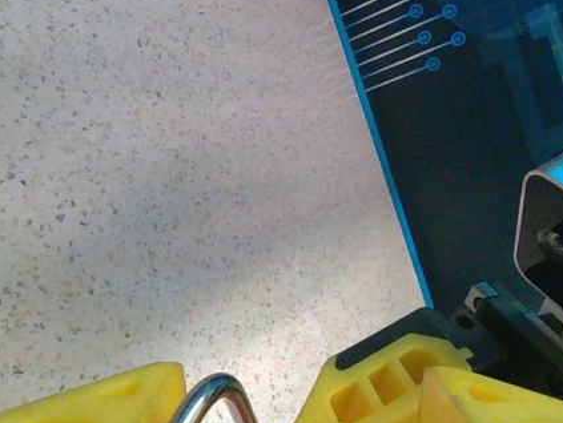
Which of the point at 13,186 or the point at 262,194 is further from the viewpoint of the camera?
the point at 262,194

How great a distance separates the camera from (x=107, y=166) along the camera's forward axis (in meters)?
0.257

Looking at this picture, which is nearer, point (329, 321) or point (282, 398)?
point (282, 398)

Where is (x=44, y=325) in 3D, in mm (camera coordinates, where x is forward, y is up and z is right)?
(206, -45, -93)

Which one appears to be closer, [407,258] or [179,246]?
[179,246]

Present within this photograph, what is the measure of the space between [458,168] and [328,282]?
0.328 meters

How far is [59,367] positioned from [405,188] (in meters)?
0.571

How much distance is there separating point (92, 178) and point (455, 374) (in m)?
0.206

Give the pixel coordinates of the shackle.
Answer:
(202, 410)

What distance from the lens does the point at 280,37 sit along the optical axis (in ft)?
1.600

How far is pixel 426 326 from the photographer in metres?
0.158

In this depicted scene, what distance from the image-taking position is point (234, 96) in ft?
1.258

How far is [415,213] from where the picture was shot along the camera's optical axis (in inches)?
27.78

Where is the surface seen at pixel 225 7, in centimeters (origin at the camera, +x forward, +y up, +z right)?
(40.9, 16.2, -4.4)

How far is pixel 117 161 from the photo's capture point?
26.4 centimetres

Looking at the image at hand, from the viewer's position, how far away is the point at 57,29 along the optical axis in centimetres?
25.3

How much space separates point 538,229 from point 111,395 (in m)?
0.111

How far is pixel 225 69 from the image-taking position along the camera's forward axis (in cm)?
38.2
